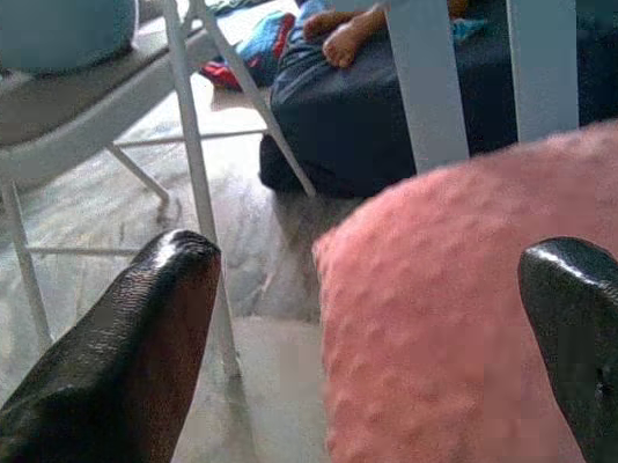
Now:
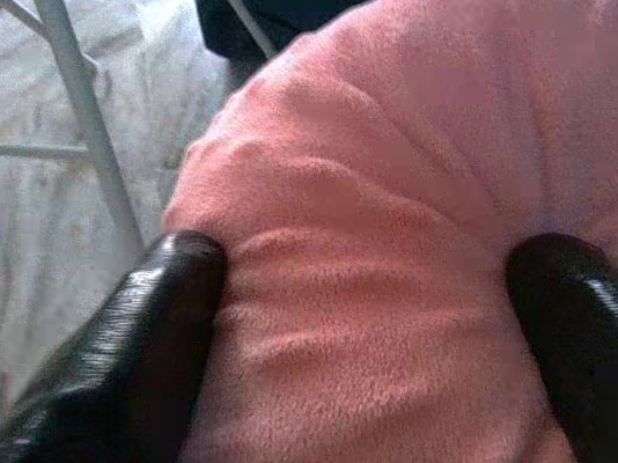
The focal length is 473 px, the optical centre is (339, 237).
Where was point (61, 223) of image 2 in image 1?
hidden
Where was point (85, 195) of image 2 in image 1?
hidden
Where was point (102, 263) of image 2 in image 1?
hidden
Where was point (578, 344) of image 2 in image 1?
on the gripper
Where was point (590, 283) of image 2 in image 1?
on the gripper
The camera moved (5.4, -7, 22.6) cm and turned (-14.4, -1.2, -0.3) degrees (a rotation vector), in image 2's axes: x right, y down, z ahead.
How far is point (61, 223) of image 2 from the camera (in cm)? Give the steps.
In image 1: hidden, so can't triangulate
Depth ≈ 65.6 cm
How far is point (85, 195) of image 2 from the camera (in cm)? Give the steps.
In image 1: hidden, so can't triangulate
Depth ≈ 67.2 cm
